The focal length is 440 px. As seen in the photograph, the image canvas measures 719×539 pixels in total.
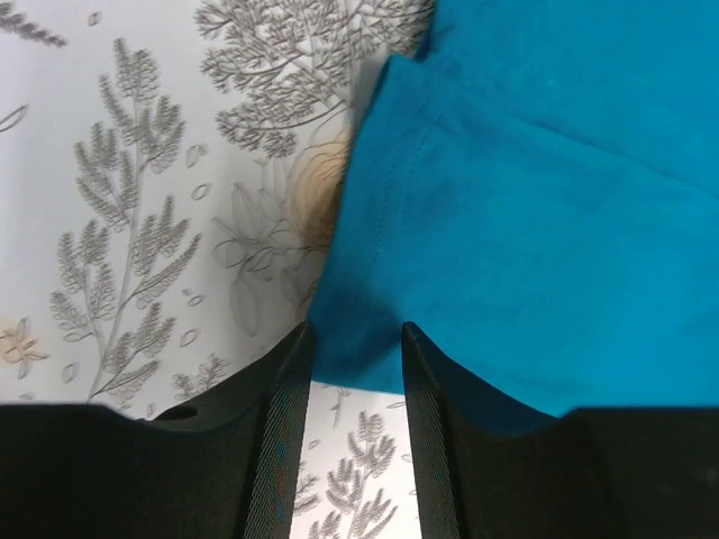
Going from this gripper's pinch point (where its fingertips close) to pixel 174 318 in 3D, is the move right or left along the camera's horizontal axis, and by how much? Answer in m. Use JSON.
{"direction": "left", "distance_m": 0.058}

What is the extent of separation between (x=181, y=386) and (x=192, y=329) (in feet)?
0.07

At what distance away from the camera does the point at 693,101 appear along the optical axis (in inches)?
6.44

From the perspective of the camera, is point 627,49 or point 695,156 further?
point 695,156

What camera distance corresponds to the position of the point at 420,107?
0.14 meters

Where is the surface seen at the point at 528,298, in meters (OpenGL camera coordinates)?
(0.064, -0.009, -0.168)

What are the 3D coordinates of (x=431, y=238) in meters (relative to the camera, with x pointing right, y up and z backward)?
(0.024, 0.012, -0.150)

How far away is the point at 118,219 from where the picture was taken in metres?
0.13

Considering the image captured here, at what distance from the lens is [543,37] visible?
140 mm

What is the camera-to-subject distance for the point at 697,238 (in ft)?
0.61

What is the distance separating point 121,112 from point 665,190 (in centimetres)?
19.3

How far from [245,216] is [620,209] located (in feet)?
0.46

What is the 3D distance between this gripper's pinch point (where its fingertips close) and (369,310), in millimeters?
9

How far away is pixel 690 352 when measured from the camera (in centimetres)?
20.8

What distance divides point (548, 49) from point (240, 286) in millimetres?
126

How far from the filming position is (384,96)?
13.0 cm

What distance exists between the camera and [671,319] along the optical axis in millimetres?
197

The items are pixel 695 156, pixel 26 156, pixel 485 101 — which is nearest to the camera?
pixel 26 156

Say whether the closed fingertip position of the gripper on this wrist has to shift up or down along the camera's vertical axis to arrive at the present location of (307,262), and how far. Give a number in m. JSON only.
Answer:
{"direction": "up", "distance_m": 0.023}

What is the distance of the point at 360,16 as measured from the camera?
126mm

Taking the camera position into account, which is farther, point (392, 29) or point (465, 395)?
point (392, 29)

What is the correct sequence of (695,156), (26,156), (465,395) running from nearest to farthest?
(465,395) < (26,156) < (695,156)

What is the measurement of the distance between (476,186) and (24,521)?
14.2 cm

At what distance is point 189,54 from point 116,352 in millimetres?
92

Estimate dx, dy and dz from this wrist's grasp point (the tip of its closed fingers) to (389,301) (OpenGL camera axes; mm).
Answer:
(12, 10, -4)

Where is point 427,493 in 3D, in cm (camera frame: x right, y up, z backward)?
(1.4, -4.6, -9.2)
